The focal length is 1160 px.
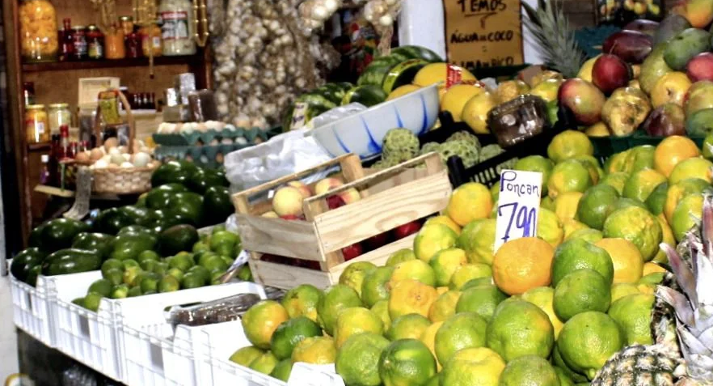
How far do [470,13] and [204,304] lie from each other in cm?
328

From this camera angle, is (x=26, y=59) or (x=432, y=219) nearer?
(x=432, y=219)

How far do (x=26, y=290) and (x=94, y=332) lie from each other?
851 millimetres

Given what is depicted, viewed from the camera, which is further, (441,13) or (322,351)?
(441,13)

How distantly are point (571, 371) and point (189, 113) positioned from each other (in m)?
4.66

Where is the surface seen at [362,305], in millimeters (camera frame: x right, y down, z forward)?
(13, 251, 2589)

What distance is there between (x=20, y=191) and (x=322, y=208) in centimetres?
485

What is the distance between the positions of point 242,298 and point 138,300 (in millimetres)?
347

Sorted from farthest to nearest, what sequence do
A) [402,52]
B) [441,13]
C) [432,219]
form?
[441,13] > [402,52] > [432,219]

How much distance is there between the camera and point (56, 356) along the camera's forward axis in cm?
427

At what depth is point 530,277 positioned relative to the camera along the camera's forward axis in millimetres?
2216

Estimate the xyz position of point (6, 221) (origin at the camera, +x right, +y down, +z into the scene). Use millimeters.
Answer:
(-1591, 129, 5221)

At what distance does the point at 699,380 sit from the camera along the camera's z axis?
4.55 ft

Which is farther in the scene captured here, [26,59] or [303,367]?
[26,59]

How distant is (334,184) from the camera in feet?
10.5

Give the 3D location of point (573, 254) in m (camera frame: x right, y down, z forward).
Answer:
(0.39, 0.11, 2.12)

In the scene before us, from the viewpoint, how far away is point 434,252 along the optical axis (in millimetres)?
2636

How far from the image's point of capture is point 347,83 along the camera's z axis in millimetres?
4568

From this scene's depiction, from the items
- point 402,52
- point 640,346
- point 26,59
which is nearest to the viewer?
point 640,346

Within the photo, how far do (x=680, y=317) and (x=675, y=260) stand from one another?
0.07 metres

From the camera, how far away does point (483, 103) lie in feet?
11.2

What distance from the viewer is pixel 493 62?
5.89 metres

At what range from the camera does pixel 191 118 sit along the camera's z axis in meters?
6.38
